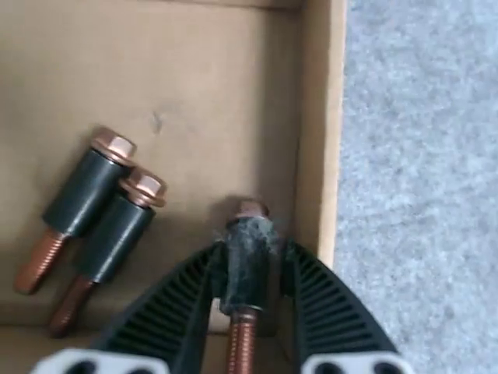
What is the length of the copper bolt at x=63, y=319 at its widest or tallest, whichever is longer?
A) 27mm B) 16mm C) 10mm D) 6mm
A
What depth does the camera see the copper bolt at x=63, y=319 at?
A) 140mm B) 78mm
A
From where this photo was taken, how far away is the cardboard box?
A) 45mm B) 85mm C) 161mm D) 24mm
C
